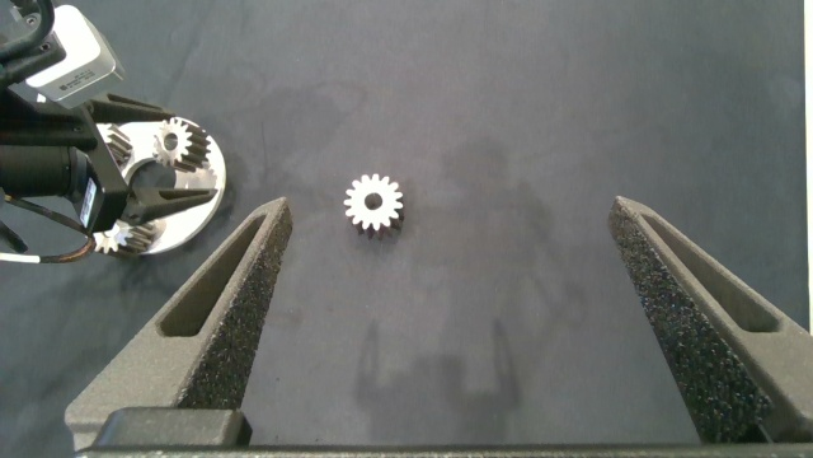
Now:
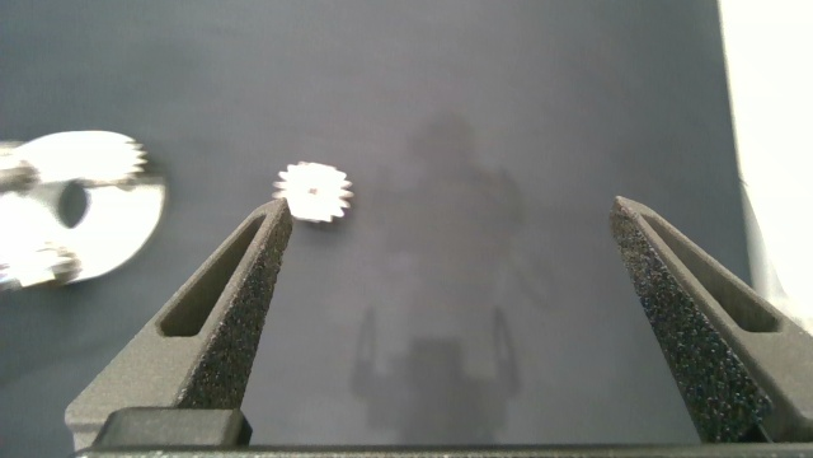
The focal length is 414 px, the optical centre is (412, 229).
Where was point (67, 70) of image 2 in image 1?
[158, 61]
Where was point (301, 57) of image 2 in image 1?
[370, 71]
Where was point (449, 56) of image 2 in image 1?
[511, 85]
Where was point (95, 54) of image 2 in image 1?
[184, 49]
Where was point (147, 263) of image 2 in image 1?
[206, 247]
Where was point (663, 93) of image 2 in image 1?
[721, 144]
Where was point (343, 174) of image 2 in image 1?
[396, 185]
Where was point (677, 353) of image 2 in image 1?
on the gripper
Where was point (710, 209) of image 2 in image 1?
[759, 265]
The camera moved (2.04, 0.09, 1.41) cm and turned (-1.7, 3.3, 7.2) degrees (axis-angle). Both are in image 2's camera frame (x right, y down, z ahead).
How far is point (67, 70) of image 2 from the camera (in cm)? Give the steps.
In image 1: (158, 61)
Lens distortion: small
Corrected for the turn = (158, 61) rotated by (1.7, -3.3, -7.2) degrees = (99, 76)
Parallax in x = 99 - 67 = 32 px
Pixels from centre = 99 - 412 = -313 px
Depth = (focal length · move right - pixels from centre · move ahead) / parallax = (414 · 2.04 - (-313) · 1.41) / 32 = (844.56 - (-441.33)) / 32 = 1285.89 / 32 = 40.2 cm
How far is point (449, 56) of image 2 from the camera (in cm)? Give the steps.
In image 1: (511, 85)
Lens distortion: small
Corrected for the turn = (511, 85) rotated by (1.7, -3.3, -7.2) degrees = (468, 63)
Parallax in x = 468 - 449 = 19 px
Pixels from centre = 468 - 412 = 56 px
Depth = (focal length · move right - pixels from centre · move ahead) / parallax = (414 · 2.04 - 56 · 1.41) / 19 = (844.56 - 78.96) / 19 = 765.6 / 19 = 40.3 cm
